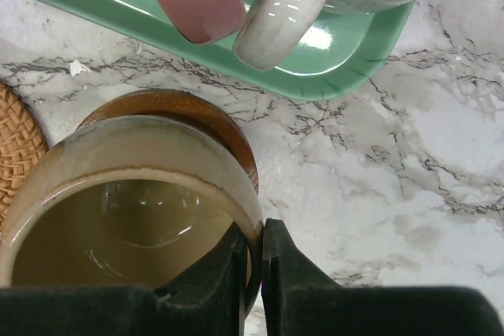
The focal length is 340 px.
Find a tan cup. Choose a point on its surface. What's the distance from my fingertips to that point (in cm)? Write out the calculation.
Where the fingertips would meet: at (257, 224), depth ≈ 14.9 cm
Tan cup: at (75, 231), depth ≈ 14.4 cm
Ahead = object depth − fingertip depth = 14.4 − 14.9 = -0.5 cm
Right of the fingertips ≈ -7.7 cm
Down from the fingertips ≈ 0.2 cm
Total distance = √(ahead² + right² + down²) = √((-0.5)² + (-7.7)² + 0.2²) = 7.7 cm
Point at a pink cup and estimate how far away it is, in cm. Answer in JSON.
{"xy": [200, 3], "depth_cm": 7.9}
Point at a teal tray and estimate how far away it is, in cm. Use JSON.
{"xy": [344, 48], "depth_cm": 18.8}
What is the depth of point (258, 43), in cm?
11.2
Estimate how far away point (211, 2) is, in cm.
8.0
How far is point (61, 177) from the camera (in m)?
0.104
